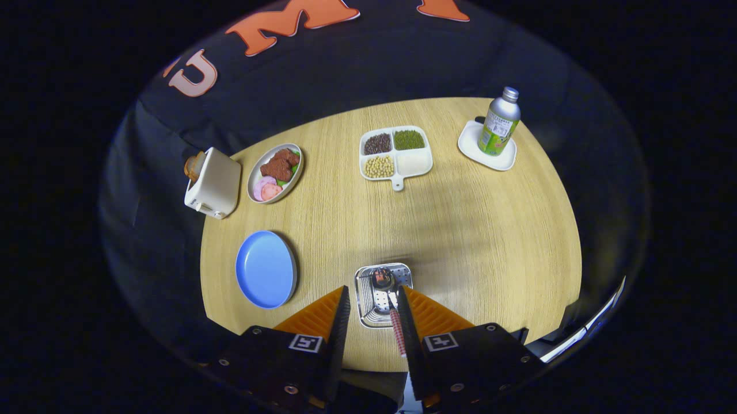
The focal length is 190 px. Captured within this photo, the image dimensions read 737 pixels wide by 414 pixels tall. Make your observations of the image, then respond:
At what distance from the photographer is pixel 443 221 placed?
308mm

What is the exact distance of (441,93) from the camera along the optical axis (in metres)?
0.474

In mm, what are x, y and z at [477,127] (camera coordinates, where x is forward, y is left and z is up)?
(349, -243, 235)

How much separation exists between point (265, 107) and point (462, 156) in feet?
2.259

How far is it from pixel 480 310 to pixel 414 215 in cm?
22.5

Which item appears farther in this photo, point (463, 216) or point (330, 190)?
point (330, 190)

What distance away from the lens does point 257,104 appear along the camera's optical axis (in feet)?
1.574

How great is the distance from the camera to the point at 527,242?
0.243 metres

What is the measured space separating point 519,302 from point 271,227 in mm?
550

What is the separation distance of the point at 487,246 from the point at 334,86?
643 mm

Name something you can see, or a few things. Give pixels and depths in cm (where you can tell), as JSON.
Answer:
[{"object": "cutlery holder", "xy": [383, 294]}, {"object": "silver metal bottle", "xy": [500, 123], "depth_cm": 22.2}]

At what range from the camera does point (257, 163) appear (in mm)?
470

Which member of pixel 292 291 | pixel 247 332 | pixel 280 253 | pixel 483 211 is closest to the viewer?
pixel 247 332

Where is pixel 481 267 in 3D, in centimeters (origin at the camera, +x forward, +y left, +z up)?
(26.0, -17.6, -9.8)

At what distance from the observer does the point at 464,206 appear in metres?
0.305

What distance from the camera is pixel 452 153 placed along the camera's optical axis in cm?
35.1

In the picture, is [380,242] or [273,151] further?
[273,151]

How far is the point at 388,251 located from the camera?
317mm
